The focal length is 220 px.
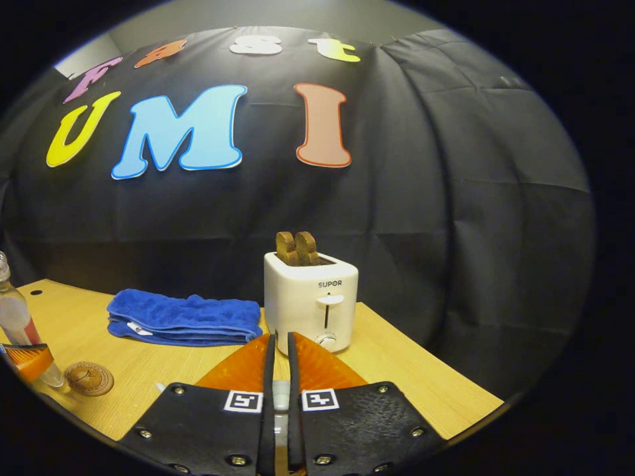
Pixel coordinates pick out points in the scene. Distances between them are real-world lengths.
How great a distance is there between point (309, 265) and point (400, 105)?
0.634 meters

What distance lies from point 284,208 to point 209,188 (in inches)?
6.90

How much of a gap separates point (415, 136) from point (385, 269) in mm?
430

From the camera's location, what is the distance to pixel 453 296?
0.409 metres

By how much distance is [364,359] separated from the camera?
26.7 cm

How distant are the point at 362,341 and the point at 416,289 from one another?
0.800ft

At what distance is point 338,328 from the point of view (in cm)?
27.7

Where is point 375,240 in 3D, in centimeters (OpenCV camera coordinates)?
(15.3, 0.6, 54.6)

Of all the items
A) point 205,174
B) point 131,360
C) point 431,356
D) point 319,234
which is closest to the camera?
point 131,360

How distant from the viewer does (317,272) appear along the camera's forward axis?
0.873 ft

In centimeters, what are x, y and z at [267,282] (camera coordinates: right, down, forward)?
(-9.0, 9.4, 37.4)

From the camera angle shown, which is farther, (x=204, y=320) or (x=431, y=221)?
(x=431, y=221)

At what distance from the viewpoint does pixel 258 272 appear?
0.457 metres

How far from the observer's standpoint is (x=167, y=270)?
0.381 meters

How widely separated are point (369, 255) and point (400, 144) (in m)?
0.367

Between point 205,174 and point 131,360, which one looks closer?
point 131,360

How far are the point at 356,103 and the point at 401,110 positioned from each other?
0.148 m

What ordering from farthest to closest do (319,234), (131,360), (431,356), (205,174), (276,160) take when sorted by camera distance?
1. (319,234)
2. (276,160)
3. (205,174)
4. (431,356)
5. (131,360)

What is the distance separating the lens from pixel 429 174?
476mm

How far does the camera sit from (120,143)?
0.985 feet

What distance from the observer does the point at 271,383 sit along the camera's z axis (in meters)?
0.073

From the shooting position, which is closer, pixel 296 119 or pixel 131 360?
pixel 131 360

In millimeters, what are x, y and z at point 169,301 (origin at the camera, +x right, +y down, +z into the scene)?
(-305, 155, 349)
